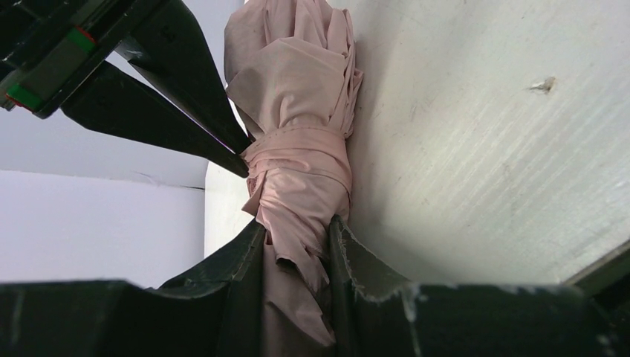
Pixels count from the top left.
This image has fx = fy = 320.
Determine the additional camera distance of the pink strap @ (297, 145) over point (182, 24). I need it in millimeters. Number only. 23
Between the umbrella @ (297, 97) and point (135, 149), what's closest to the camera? umbrella @ (297, 97)
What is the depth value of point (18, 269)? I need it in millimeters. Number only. 621
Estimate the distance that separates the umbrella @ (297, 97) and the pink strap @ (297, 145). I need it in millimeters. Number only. 21
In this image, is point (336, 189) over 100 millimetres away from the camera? Yes
